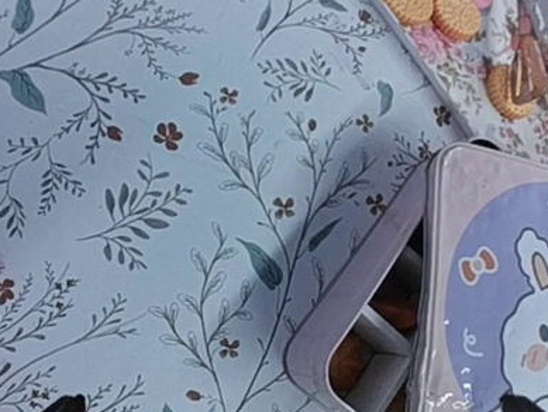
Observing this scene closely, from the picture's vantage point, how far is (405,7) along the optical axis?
0.329 m

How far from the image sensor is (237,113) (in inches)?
11.25

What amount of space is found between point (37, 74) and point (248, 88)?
0.426 ft

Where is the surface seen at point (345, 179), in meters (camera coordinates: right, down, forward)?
(0.045, -0.016, 0.300)

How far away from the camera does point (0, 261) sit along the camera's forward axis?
228 mm

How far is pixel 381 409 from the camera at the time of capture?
0.222 m

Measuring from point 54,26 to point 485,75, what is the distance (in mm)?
322

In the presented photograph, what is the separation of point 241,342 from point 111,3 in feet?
0.722

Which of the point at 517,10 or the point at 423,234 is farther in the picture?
the point at 517,10

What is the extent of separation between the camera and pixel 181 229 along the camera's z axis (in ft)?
0.858

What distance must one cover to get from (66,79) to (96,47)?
28 millimetres

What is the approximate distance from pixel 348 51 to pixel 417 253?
15.6 centimetres

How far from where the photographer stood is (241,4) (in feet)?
0.993

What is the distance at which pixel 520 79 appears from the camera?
337mm

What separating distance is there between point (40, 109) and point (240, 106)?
12.0 cm

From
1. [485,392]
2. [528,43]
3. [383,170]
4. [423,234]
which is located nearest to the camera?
[485,392]

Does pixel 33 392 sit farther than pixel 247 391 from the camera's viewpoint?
No

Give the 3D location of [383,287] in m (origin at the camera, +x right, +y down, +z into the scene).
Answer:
(0.058, 0.043, 0.249)

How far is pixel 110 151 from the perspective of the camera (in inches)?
10.14

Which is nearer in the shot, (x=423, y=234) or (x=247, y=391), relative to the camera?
(x=423, y=234)

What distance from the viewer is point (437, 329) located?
0.694 ft

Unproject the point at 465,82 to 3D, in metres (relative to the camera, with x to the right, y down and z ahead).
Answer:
(0.150, -0.096, 0.347)

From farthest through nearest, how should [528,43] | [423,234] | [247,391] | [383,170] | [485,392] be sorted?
[528,43] > [383,170] > [247,391] > [423,234] > [485,392]
